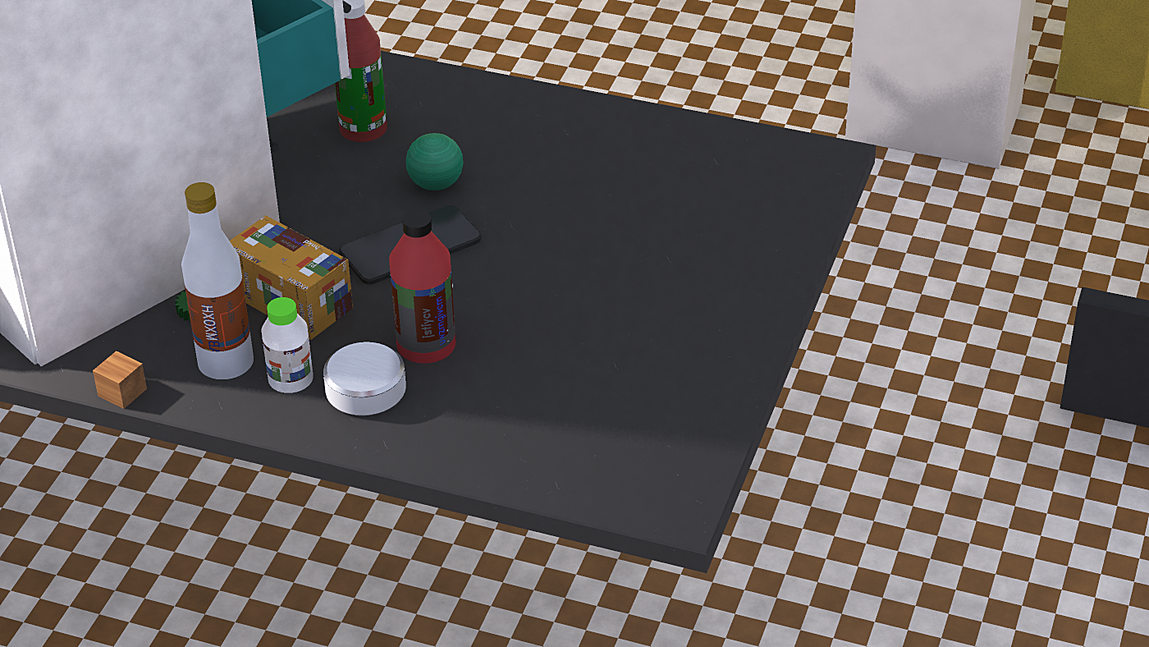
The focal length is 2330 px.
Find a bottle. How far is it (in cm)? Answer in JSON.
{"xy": [422, 291], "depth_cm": 243.0}
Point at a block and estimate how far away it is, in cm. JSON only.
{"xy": [120, 379], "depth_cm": 243.0}
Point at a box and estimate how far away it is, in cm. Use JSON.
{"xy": [293, 273], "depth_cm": 250.2}
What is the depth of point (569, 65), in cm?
421.4
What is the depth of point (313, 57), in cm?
258.6
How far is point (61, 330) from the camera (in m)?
2.50
